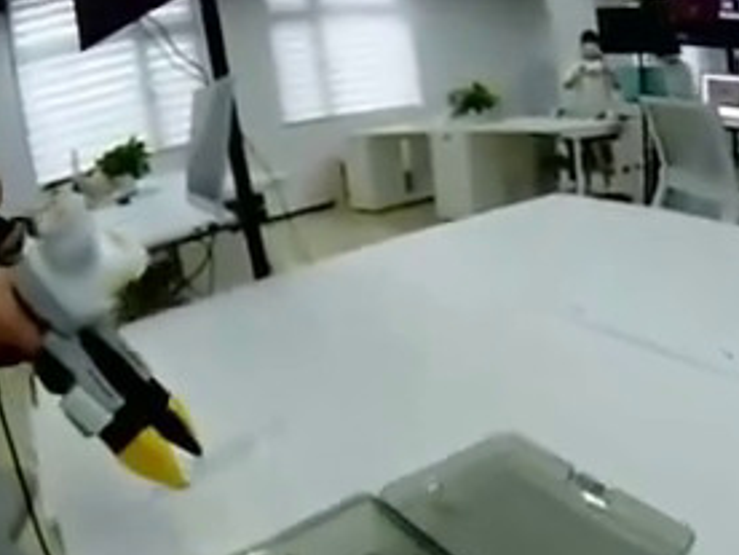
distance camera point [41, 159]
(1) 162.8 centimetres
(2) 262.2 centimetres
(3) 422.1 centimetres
3
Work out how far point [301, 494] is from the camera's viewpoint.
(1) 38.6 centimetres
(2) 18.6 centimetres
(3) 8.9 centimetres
1
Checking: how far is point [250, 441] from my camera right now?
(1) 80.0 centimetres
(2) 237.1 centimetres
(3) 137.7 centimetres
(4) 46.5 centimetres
4
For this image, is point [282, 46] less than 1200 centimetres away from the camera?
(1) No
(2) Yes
2
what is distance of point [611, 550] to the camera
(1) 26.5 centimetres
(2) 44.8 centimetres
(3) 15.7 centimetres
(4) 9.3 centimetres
1
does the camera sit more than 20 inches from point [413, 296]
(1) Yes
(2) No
1
